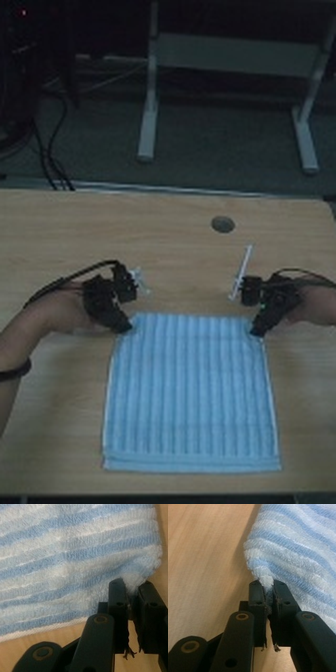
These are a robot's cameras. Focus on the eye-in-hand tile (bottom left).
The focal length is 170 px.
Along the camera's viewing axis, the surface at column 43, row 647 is 6 cm out.
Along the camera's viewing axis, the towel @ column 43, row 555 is 9 cm out.
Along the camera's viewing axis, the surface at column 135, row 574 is 9 cm out.
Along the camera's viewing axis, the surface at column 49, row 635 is 11 cm out.
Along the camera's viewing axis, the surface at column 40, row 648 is 6 cm out.
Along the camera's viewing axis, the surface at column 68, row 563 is 9 cm out.
